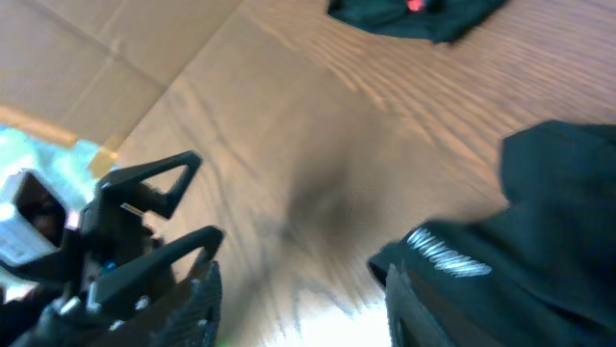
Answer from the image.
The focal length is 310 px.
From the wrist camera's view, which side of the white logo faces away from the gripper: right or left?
right
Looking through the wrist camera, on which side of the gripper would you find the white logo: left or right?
right
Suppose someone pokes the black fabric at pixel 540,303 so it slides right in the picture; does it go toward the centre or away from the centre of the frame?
away from the centre
